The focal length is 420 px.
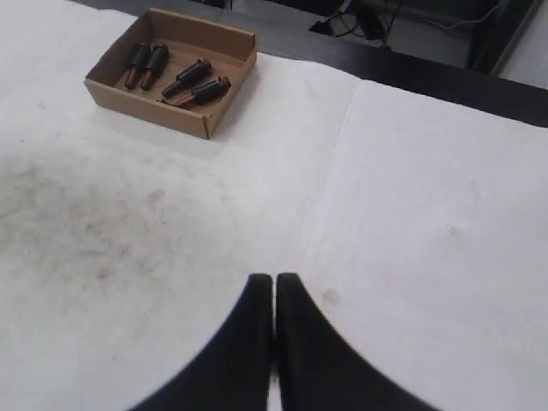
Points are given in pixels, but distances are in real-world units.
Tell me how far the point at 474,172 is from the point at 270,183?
0.743ft

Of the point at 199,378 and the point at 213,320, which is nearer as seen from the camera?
the point at 199,378

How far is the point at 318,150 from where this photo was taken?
48.1cm

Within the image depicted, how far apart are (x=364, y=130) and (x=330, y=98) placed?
65mm

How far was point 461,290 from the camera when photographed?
390 millimetres

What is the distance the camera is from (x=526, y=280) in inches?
15.60

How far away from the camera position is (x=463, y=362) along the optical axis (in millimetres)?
355

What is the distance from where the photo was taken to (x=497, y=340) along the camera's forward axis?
365 millimetres

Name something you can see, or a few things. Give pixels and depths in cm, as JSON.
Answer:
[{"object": "box", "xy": [146, 110], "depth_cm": 48.0}]

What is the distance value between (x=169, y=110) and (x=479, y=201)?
345mm

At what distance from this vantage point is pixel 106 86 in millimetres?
474

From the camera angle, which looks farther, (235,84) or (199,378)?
(235,84)

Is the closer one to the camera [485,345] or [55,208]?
[485,345]

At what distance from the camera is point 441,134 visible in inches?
19.56

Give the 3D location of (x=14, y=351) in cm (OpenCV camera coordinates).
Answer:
(-21.8, 13.9, 35.4)

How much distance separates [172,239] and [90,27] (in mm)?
365

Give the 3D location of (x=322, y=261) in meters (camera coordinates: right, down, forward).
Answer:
(0.046, 0.073, 0.404)

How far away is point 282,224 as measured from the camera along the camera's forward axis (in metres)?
0.426
